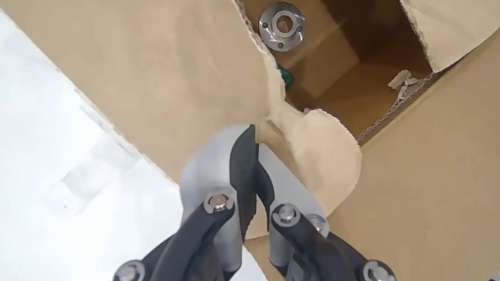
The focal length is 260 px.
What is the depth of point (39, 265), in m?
0.341
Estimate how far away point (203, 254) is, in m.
0.080
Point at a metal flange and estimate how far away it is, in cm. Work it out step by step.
Position in the image: (282, 25)
Opposite edges: (281, 1), (281, 52)
Size in pixels = 52 − 1 = 51 px
Real size ≈ 5.8 cm
Distance from the camera = focal length × real size ÷ size in pixels = 260 × 5.8 ÷ 51 = 29.6 cm
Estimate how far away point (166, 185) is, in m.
0.339
